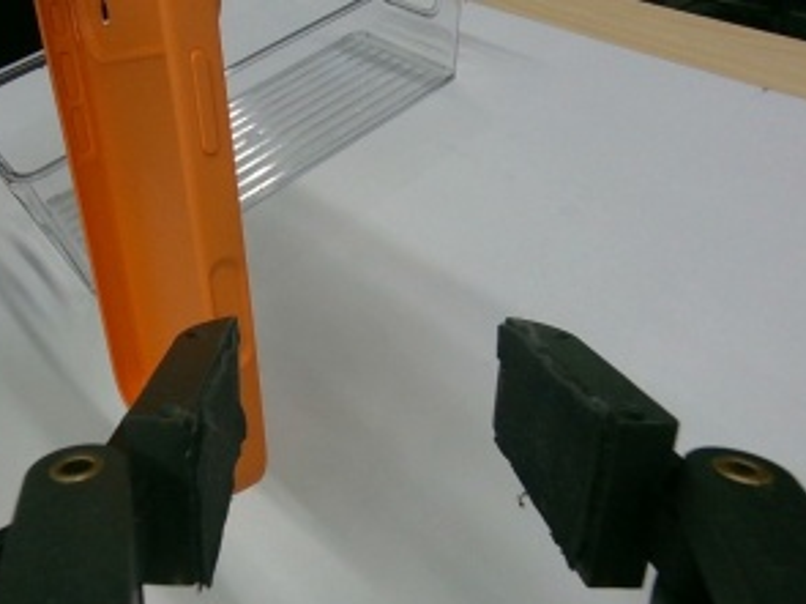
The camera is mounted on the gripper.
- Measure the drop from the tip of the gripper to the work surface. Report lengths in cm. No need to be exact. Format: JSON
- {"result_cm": 11}
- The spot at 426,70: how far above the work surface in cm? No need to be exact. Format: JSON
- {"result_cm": 0}
